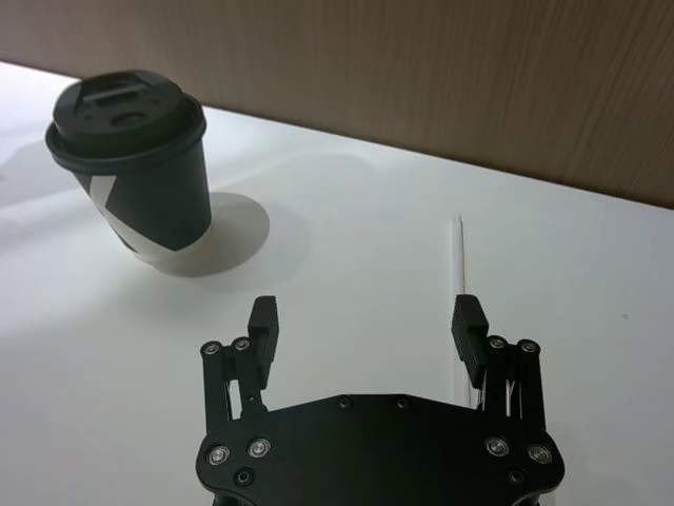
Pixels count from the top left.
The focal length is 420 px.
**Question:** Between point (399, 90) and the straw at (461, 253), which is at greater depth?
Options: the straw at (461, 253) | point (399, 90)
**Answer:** point (399, 90)

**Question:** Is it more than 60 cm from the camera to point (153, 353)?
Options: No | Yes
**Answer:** No

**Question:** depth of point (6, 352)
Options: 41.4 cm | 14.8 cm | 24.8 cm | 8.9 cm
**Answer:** 24.8 cm

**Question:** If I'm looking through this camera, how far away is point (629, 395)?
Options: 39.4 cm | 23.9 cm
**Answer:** 23.9 cm

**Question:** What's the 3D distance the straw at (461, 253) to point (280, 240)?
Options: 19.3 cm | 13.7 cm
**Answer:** 13.7 cm

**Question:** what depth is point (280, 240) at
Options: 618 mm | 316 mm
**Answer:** 316 mm

